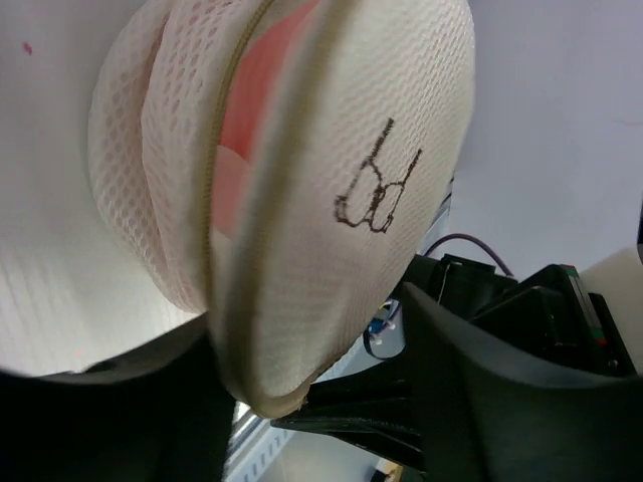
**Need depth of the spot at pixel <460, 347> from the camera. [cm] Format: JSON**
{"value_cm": 8.6}

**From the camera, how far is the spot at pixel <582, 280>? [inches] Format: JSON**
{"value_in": 5.7}

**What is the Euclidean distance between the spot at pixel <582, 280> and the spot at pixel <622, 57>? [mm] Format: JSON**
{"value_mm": 551}

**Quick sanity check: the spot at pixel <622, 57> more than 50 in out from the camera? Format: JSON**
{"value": false}

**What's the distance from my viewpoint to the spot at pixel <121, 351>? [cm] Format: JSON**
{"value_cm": 19.6}

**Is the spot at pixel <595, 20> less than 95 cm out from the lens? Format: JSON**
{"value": true}

